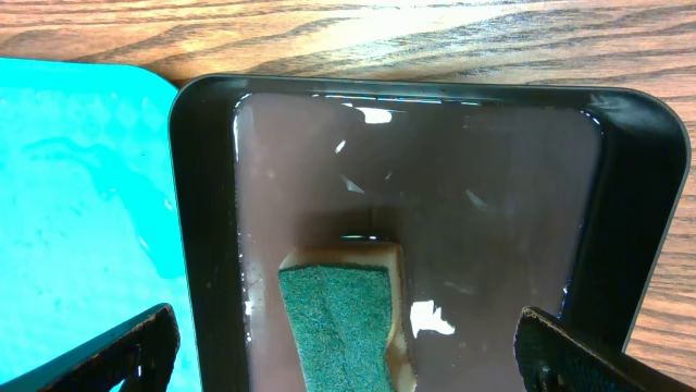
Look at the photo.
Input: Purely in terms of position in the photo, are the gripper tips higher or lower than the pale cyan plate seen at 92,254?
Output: lower
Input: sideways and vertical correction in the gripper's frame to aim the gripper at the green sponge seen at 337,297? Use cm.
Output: 0.4 cm left, then 3.9 cm down
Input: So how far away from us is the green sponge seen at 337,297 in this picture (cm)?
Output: 16.1 cm
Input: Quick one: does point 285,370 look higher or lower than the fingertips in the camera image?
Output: lower
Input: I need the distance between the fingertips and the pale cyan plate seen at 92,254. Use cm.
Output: 21.8 cm
